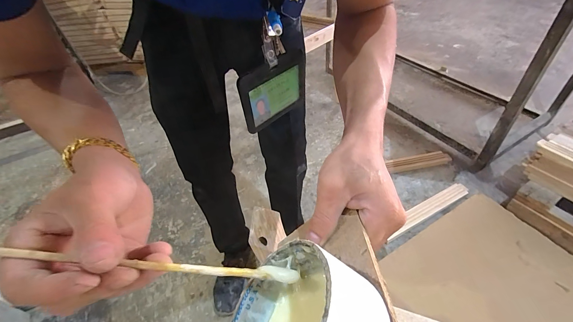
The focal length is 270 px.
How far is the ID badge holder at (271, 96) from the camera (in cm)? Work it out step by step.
Endpoints: (301, 50), (250, 132)
True size ≈ 12.3 cm
Apparent size = √((301 − 250)² + (132 − 50)²) = 97 px
Distance from the camera = focal length × true size ÷ apparent size = 270 × 12.3 ÷ 97 = 34.2 cm
